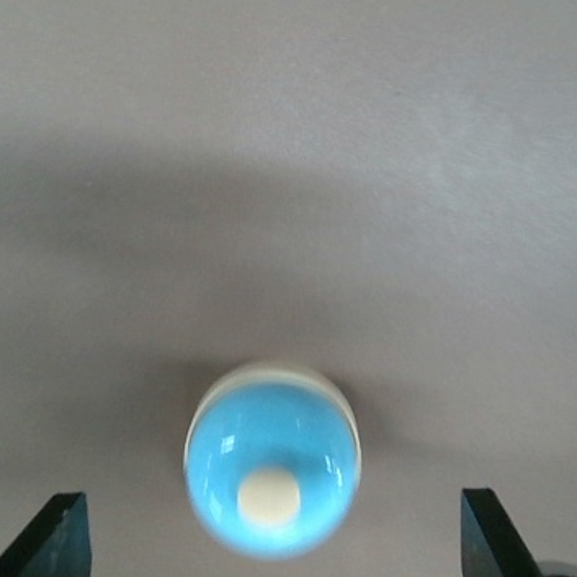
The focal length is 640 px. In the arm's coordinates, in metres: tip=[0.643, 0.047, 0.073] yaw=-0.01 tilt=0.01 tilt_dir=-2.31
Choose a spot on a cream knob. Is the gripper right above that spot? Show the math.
Cream knob: at (268, 497)
Going straight down, the gripper lands at: (279, 462)
Offset right in the picture: about -0.003 m
Offset up in the picture: about -0.011 m
Picture right, in the arm's axes = (cos(yaw), sin(yaw)) = (cos(-0.01), sin(-0.01)) = (1.000, -0.010)
Picture up, in the arm's axes = (-sin(yaw), cos(yaw)) = (0.010, 1.000)
Move = offset right * picture right + offset up * picture up = -0.003 * (1.000, -0.010) + (-0.011) * (0.010, 1.000) = (-0.003, -0.011) m
Target = tip + move = (0.643, 0.047) + (-0.003, -0.011) = (0.640, 0.036) m
Length of the move = sqrt((-0.003)^2 + (-0.011)^2) = 0.011 m
Lined up (within 0.02 m)? 0.011 < 0.02, so yes
